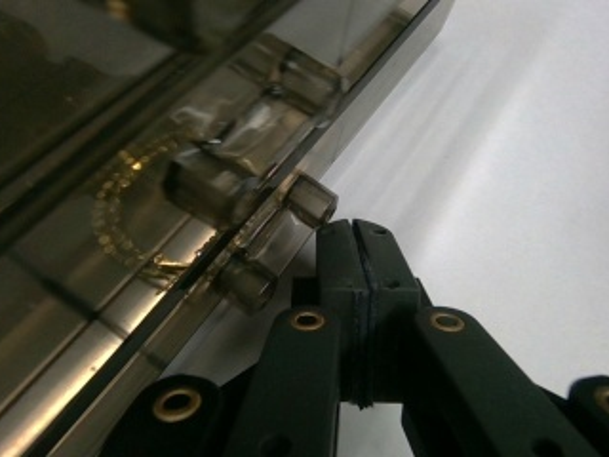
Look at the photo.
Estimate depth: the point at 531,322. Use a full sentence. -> The camera is separated from the point at 531,322 by 11.7 cm.
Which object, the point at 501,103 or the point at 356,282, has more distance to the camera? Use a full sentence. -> Between the point at 501,103 and the point at 356,282, the one lying at greater depth is the point at 501,103.
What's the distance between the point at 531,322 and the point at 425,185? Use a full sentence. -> The estimated distance from the point at 425,185 to the point at 531,322 is 5.1 cm.
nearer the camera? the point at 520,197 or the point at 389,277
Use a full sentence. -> Comparing the point at 520,197 and the point at 389,277, the smaller distance from the camera belongs to the point at 389,277.
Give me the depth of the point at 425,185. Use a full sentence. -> The point at 425,185 sits 13.2 cm from the camera.
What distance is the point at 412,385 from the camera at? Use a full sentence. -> The depth of the point at 412,385 is 6.8 cm.
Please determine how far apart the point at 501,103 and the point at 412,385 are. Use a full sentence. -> The straight-line distance between the point at 501,103 and the point at 412,385 is 12.4 cm.
